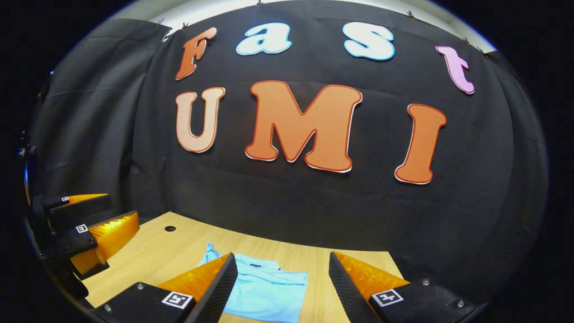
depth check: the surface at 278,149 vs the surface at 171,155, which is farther surface at 171,155
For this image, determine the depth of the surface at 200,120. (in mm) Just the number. 641
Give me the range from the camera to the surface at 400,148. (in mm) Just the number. 489
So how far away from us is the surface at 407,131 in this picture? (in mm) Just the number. 475
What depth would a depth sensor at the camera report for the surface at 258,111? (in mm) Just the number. 575
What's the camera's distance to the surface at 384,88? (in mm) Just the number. 477
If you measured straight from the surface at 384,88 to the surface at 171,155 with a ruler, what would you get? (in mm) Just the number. 904
